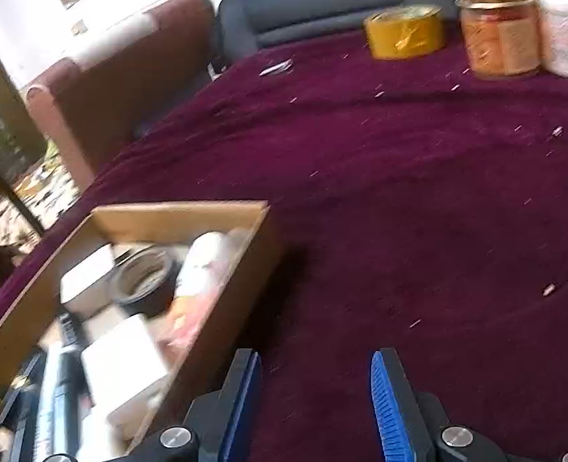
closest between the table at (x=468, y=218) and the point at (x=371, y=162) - the table at (x=468, y=218)
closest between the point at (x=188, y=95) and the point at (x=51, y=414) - the point at (x=51, y=414)
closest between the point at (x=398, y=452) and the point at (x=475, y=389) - the point at (x=398, y=452)
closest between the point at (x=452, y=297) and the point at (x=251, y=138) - the point at (x=452, y=297)
